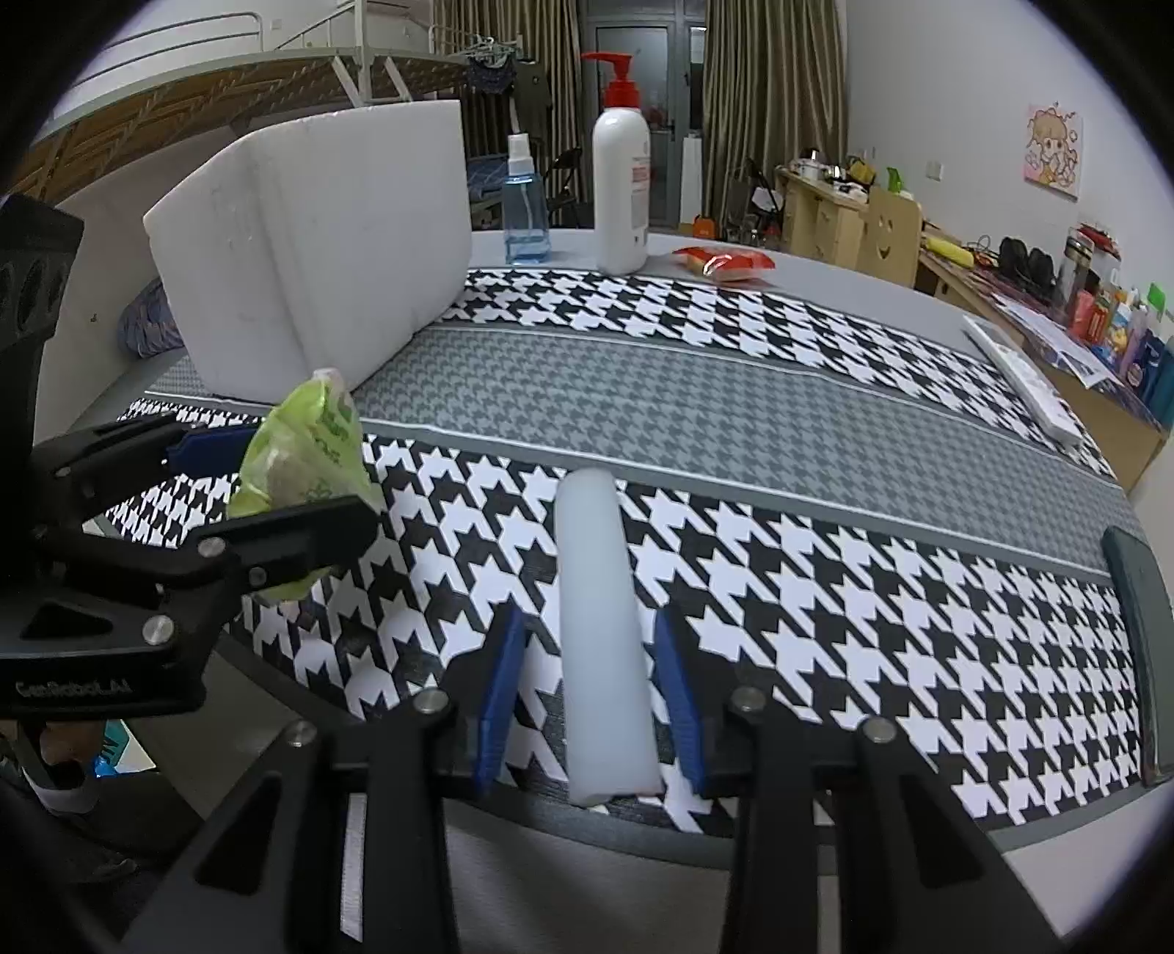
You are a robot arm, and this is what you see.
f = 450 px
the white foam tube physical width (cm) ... 2
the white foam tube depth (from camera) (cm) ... 11
